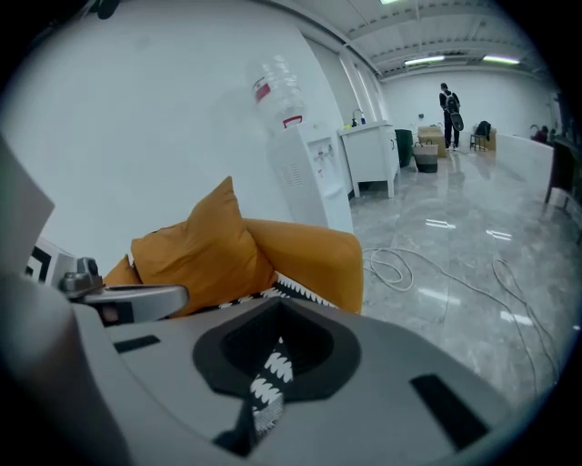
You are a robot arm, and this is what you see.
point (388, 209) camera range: 112.4 cm
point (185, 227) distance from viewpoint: 37.5 cm
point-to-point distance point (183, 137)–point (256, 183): 46.8 cm
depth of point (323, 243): 25.6 cm
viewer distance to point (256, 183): 77.6 cm
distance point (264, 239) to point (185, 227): 25.5 cm
